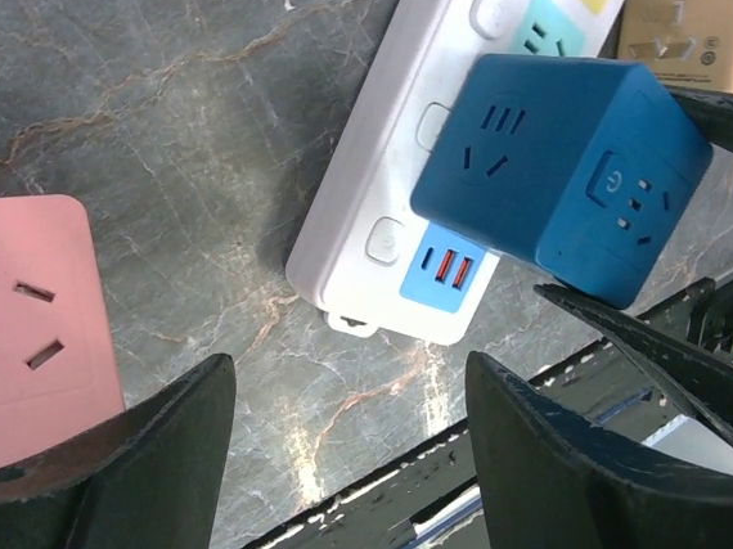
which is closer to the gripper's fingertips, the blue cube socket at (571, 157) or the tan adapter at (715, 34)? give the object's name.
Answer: the blue cube socket
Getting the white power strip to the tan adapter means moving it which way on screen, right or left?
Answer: right
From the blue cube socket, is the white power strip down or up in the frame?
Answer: down
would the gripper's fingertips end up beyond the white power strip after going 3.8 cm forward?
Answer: no
